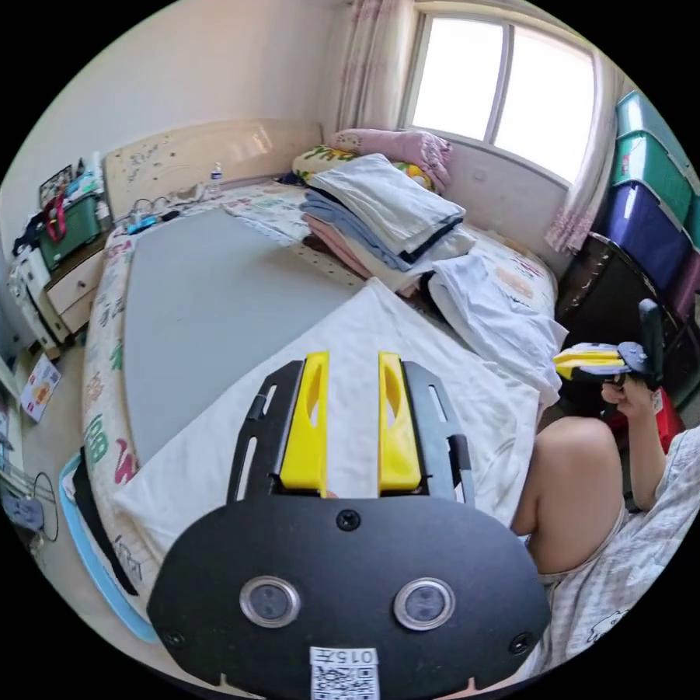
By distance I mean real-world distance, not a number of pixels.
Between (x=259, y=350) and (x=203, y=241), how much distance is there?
54.1cm

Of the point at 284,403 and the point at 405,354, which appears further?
the point at 405,354

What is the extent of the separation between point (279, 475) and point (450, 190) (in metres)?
1.685

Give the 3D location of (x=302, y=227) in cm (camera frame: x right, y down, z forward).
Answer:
(-15.5, -39.5, 62.9)

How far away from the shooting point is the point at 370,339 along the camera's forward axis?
0.303 m

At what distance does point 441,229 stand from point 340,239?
229mm

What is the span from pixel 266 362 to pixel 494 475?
1.019 feet

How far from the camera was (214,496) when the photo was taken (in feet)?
0.522

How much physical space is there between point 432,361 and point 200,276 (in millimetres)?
490

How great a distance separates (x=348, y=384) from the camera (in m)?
0.256

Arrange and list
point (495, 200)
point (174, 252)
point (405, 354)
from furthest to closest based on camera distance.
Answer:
1. point (495, 200)
2. point (174, 252)
3. point (405, 354)

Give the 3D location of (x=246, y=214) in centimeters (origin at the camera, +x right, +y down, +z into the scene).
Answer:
(-42.4, -54.9, 73.0)

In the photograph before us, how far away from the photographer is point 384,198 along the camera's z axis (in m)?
0.398

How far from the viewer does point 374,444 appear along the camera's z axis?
210mm

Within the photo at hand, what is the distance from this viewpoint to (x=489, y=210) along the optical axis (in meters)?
1.040

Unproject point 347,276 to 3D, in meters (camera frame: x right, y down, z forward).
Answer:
(-0.005, -0.155, 0.442)

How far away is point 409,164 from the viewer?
863 mm

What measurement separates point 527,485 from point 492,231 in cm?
142.1

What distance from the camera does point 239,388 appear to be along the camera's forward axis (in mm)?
239

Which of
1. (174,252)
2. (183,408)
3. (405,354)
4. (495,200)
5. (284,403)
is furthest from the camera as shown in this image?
(495,200)

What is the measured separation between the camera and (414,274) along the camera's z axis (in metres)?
0.388

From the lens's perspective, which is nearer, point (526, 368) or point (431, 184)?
point (526, 368)

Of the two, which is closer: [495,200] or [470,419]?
[470,419]
